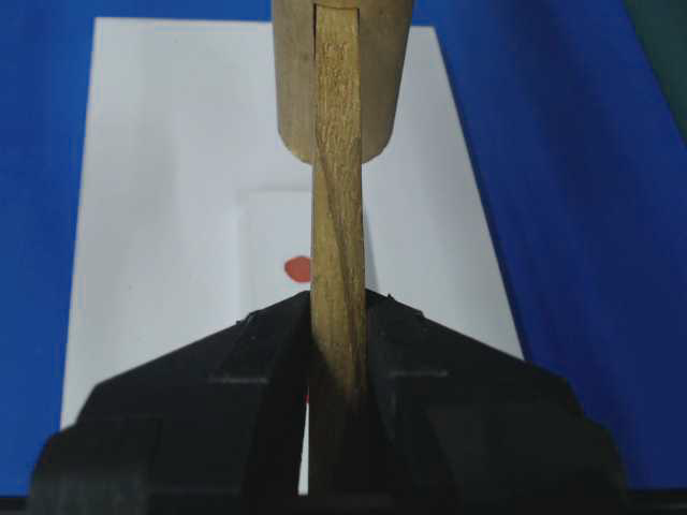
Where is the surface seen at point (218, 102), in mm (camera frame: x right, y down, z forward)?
(-73, -100, 424)

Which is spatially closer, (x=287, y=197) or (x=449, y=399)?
(x=449, y=399)

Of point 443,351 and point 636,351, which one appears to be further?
point 636,351

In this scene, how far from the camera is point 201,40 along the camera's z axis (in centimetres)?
45.0

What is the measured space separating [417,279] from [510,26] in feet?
0.757

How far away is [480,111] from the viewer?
17.63 inches

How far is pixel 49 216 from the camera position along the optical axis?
368 millimetres

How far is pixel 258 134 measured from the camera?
41.4cm

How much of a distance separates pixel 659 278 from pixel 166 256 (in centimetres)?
27.4

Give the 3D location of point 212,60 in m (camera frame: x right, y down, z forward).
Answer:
(-0.080, -0.131, 0.441)

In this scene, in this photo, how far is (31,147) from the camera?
0.389m

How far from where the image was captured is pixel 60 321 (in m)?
0.338

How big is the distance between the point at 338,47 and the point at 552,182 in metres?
0.308

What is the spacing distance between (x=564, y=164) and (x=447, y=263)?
11.4 centimetres

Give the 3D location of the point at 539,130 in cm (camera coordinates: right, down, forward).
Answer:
(12.8, -8.8, 44.6)

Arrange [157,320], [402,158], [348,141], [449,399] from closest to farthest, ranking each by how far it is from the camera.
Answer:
[449,399] < [348,141] < [157,320] < [402,158]

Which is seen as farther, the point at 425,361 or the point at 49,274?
the point at 49,274

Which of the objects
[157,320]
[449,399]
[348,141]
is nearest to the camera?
[449,399]

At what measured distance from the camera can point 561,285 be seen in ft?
1.264

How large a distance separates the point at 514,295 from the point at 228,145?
0.603 feet

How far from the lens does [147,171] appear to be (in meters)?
0.390

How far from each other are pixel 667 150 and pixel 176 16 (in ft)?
1.091

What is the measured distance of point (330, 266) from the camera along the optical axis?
0.129 m
